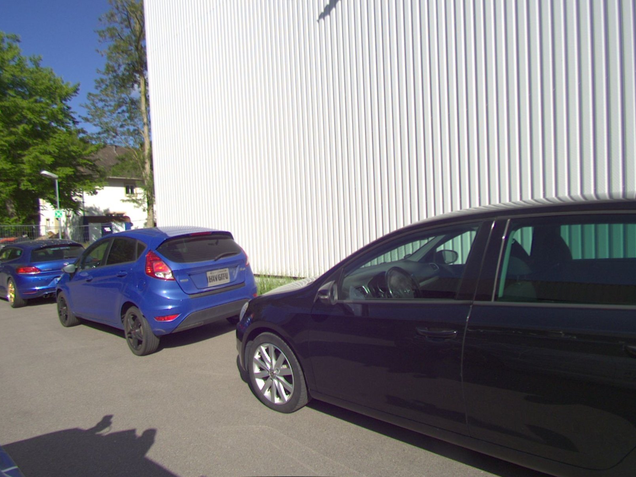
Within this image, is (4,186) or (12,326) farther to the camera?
(4,186)

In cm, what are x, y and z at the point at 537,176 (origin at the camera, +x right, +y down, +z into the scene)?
(318, -88, 599)

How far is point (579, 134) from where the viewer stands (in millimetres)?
5600

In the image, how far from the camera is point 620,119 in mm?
5360

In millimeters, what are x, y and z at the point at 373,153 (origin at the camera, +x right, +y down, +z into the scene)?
(1043, -1578, 7683)

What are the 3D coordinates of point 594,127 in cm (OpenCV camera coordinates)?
(362, -142, 545)

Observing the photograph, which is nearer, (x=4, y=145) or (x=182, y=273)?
(x=182, y=273)

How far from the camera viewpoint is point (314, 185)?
8630mm

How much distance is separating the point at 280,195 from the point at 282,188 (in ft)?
0.58

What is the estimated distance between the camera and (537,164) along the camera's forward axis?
5974 mm

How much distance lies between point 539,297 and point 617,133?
3775 mm

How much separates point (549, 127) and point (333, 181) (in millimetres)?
3880

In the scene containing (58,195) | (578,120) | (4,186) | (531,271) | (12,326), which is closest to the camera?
(531,271)

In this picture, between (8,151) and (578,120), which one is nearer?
(578,120)

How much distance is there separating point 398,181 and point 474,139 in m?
1.42

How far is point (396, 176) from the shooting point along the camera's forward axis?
24.3 ft

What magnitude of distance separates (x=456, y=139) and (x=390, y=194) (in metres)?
1.48

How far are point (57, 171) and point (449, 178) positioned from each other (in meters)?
28.9

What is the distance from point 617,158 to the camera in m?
5.37

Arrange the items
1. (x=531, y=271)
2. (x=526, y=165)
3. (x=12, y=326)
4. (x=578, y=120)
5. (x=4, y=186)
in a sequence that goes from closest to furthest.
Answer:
(x=531, y=271), (x=578, y=120), (x=526, y=165), (x=12, y=326), (x=4, y=186)

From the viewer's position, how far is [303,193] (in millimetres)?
8831

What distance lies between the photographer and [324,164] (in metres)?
8.41

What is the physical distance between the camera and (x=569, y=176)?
570cm
